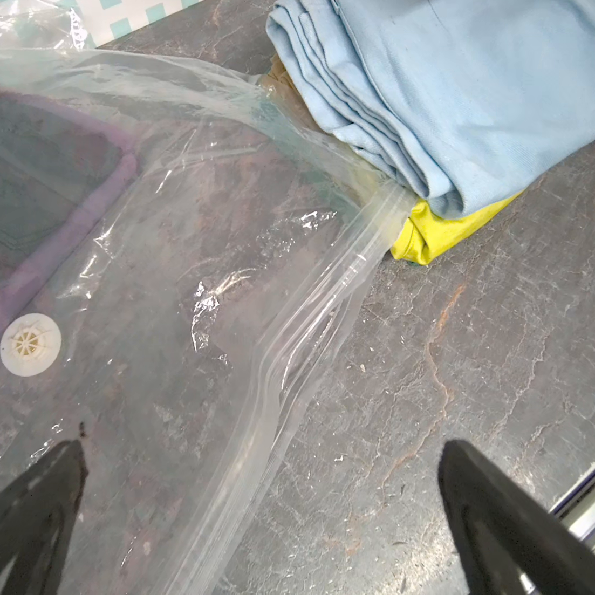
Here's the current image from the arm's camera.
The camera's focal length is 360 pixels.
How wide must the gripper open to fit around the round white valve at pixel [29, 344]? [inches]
2 in, roughly.
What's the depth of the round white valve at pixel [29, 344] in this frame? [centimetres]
The depth is 35 cm.
